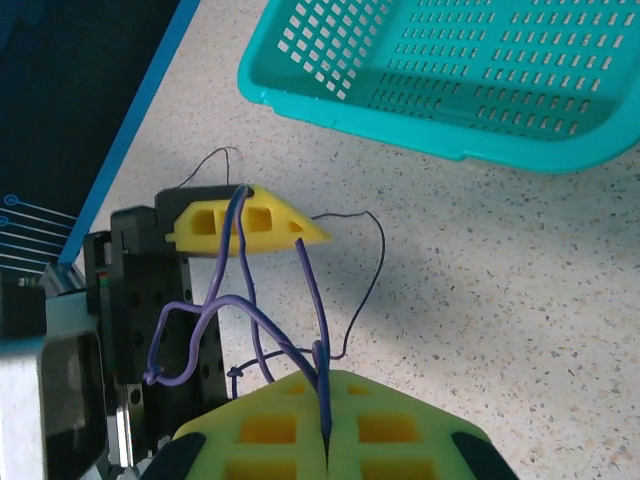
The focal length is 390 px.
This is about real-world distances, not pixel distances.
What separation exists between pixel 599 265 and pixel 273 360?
0.251 m

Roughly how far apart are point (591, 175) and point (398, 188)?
129mm

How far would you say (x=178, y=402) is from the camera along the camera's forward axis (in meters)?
0.175

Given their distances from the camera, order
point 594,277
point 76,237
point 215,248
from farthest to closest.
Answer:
point 76,237
point 594,277
point 215,248

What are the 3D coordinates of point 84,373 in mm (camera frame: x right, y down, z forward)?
(-82, 45, 134)

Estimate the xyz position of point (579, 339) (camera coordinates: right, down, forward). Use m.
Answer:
(0.148, 0.055, 0.222)

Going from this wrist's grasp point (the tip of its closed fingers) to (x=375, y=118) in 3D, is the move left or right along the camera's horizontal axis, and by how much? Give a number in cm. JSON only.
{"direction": "right", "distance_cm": 2.8}

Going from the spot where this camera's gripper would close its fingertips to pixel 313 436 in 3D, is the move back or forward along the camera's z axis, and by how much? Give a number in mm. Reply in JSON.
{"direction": "back", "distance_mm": 31}

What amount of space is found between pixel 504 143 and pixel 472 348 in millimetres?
141

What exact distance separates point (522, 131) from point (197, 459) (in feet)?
0.921

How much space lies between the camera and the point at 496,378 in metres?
0.241

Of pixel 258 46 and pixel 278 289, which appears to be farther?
pixel 278 289

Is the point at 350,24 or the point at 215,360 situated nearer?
the point at 215,360

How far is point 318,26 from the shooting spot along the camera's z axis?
315 mm

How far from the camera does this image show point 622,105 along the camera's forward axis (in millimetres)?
146

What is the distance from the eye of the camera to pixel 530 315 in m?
0.239

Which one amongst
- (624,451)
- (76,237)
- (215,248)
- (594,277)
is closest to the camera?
(215,248)

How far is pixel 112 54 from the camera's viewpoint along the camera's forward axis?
2.031ft

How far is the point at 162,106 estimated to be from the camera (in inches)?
22.75

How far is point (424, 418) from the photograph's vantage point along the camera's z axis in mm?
67

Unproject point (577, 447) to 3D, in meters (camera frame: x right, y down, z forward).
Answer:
(0.139, 0.110, 0.210)

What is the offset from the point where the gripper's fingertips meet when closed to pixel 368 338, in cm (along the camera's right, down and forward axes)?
(3.4, 3.7, 20.4)

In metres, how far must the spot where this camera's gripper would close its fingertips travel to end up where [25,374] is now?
0.077

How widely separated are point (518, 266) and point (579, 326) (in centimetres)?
4.8

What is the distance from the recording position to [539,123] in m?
0.260

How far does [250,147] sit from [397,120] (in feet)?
0.868

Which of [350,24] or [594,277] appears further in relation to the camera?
[350,24]
